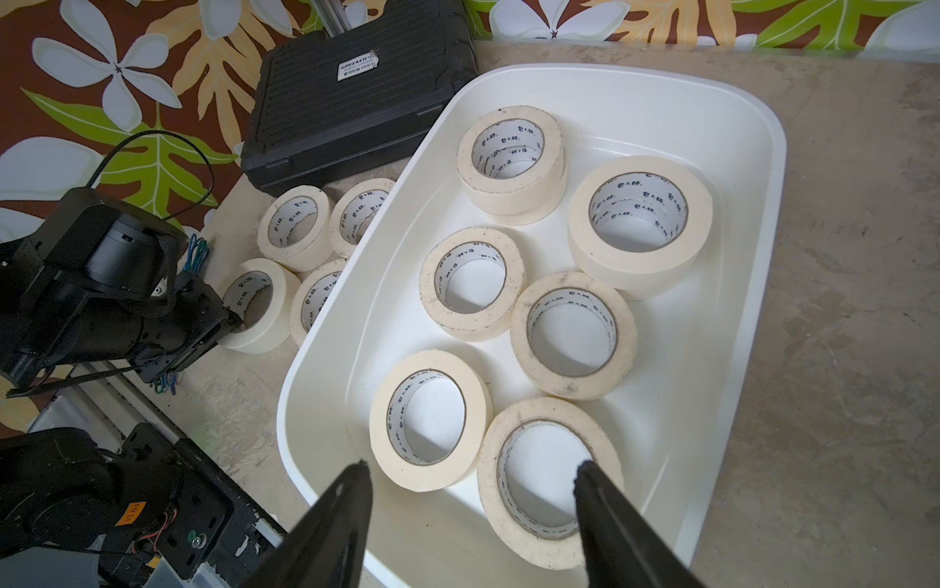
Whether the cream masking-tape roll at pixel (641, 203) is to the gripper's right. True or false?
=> true
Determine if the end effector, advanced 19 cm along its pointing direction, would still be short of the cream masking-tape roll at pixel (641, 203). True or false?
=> true
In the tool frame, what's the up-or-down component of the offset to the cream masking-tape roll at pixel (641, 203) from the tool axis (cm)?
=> 1.2 up
